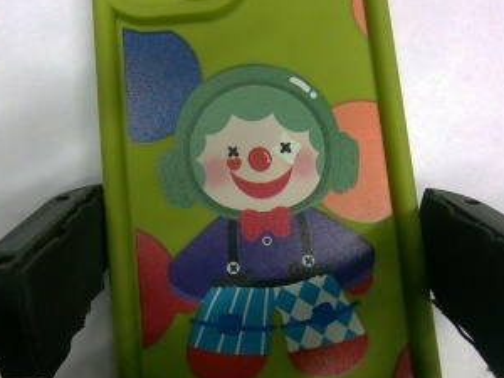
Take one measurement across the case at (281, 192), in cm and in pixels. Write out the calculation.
Real size ~ 6.9 cm
Endpoints: (107, 203), (412, 185)
Apparent size = sqrt((412 - 107)**2 + (203 - 185)**2) = 306 px
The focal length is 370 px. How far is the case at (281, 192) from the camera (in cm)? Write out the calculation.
Depth = focal length * real size / apparent size = 370 * 6.9 / 306 = 8.3 cm
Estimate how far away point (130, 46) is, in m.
0.09
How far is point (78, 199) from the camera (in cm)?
7.9
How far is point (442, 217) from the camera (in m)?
0.08
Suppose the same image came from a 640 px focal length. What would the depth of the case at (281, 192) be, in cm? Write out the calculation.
Depth = focal length * real size / apparent size = 640 * 6.9 / 306 = 14.4 cm
